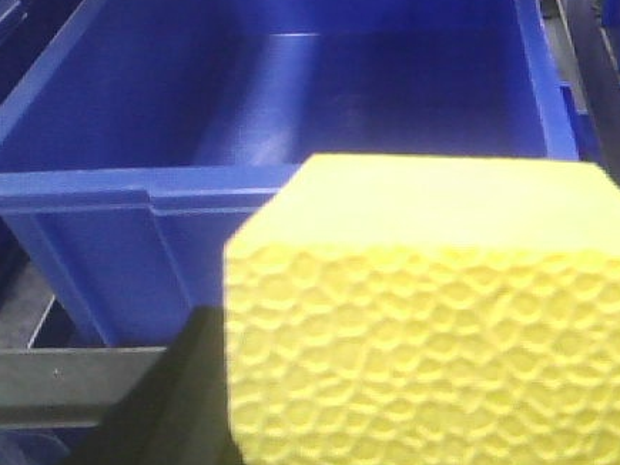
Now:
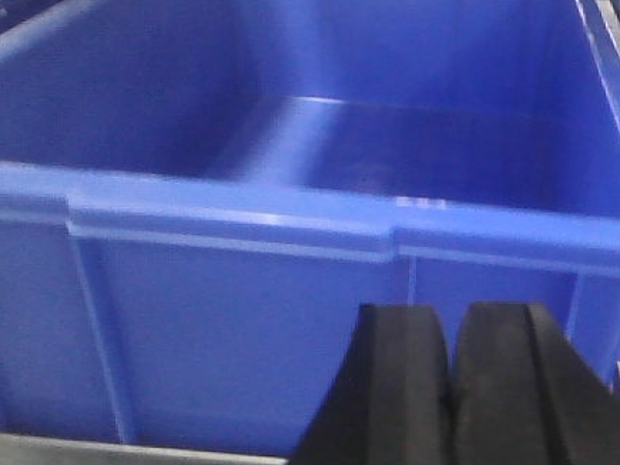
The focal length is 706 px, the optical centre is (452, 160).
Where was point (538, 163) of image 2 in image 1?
[491, 72]
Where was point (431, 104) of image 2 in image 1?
[394, 27]
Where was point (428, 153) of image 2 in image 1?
[396, 75]
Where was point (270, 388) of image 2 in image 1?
hidden
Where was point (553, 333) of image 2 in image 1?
on the gripper
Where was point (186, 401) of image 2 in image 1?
hidden
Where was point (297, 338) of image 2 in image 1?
hidden
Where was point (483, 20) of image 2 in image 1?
out of view
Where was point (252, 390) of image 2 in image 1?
hidden
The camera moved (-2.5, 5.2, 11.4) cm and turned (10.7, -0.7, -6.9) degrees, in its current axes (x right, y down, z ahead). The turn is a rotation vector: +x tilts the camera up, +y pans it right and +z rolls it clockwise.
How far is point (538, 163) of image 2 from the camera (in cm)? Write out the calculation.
Same point in image 1: (491, 72)
Lens distortion: small
Corrected for the turn = (491, 72) rotated by (-10.7, 0.7, 6.9) degrees = (502, 210)
Parallax in y = 210 - 163 = 47 px
Pixels from centre = 210 - 160 = 50 px
Depth = (focal length * move down - pixels from centre * move ahead) / parallax = (706 * 5.2 - 50 * 11.4) / 47 = (3671.2 - 570) / 47 = 3101.2 / 47 = 66.0 cm
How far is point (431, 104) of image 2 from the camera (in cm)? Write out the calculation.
Same point in image 1: (394, 27)
Lens distortion: small
Corrected for the turn = (394, 27) rotated by (-10.7, 0.7, 6.9) degrees = (412, 155)
Parallax in y = 155 - 104 = 51 px
Pixels from centre = 155 - 160 = -5 px
Depth = (focal length * move down - pixels from centre * move ahead) / parallax = (706 * 5.2 - (-5) * 11.4) / 51 = (3671.2 - (-57)) / 51 = 3728.2 / 51 = 73.1 cm
